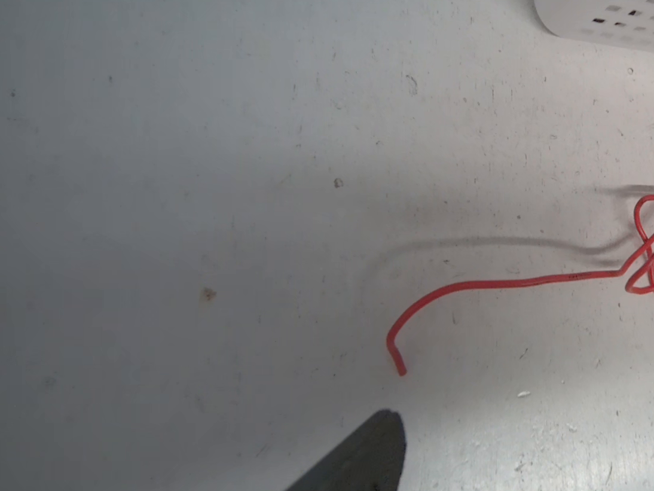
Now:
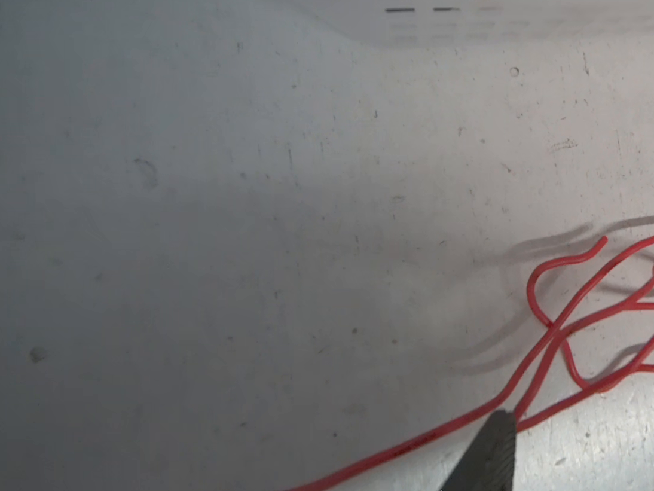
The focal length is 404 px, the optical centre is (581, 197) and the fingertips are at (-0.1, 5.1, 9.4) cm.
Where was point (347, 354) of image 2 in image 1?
[512, 232]
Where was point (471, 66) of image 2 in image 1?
[604, 61]
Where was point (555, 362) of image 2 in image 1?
[642, 272]
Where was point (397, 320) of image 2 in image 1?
[545, 217]
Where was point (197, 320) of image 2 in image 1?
[428, 185]
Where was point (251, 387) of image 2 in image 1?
[454, 237]
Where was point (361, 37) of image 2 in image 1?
[554, 26]
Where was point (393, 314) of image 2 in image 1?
[543, 212]
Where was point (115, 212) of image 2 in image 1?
[392, 104]
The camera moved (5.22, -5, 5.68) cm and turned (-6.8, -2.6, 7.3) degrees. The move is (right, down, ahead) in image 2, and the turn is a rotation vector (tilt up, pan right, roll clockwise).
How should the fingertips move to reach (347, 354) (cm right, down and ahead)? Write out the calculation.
Match in image 1: (512, 232)
Lens distortion: small
With the camera's turn undone = (512, 232) rotated by (6.8, 2.6, -7.3) degrees = (533, 191)
Parallax in x = 533 − 347 = 186 px
Pixels from centre = 533 − 581 = -48 px
Depth = (focal length × move right − pixels from centre × move ahead) / parallax = (404 × 5.22 − (-48) × 5.68) / 186 = (2108.88 − (-272.64)) / 186 = 2381.52 / 186 = 12.8 cm
Right of the camera ≈ -7.5 cm
Down from the camera ≈ 4.7 cm
From the fingertips = (right, down, depth) − fingertips = (-7.5, 4.7, 12.8) − (-0.1, 5.1, 9.4) = (-7.4, -0.4, 3.4) cm
If I closed now, would that point be between the fingertips? no
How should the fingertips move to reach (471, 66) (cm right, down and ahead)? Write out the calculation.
Match in image 1: (604, 61)
Lens distortion: small
With the camera's turn undone = (604, 61) rotated by (6.8, 2.6, -7.3) degrees = (602, 2)
Parallax in x = 602 − 471 = 131 px
Pixels from centre = 602 − 581 = 21 px
Depth = (focal length × move right − pixels from centre × move ahead) / parallax = (404 × 5.22 − 21 × 5.68) / 131 = (2108.88 − 119.28) / 131 = 1989.6 / 131 = 15.2 cm
Right of the camera ≈ -4.2 cm
Down from the camera ≈ -4.7 cm
From the fingertips = (right, down, depth) − fingertips = (-4.2, -4.7, 15.2) − (-0.1, 5.1, 9.4) = (-4.1, -9.8, 5.8) cm
If I closed now, would that point be between the fingertips? no
